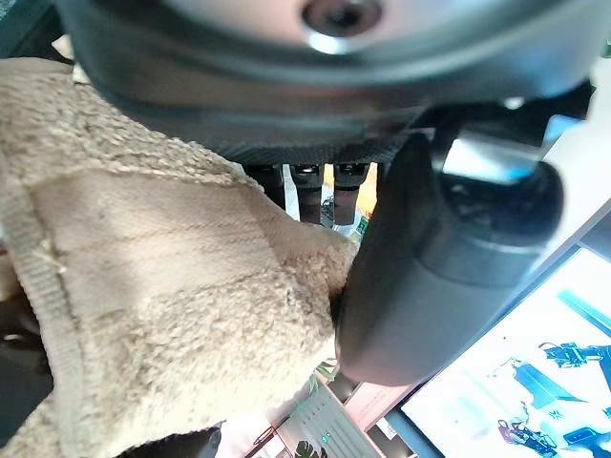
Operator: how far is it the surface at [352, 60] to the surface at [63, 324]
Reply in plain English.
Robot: It's about 3.5 inches.
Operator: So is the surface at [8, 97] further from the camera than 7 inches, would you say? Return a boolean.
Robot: false
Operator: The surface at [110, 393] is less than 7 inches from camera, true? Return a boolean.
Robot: true
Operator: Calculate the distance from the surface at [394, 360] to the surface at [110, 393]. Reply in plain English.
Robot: I get 2.9 inches.
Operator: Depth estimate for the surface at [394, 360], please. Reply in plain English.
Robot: About 3.0 inches from the camera.
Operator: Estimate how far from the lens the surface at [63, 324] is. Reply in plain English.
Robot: About 2.8 inches.
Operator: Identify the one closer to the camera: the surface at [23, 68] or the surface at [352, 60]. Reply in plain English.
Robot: It looks like the surface at [352, 60] is nearer.
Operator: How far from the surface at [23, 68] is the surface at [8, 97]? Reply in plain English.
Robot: Somewhere around 0.5 inches.
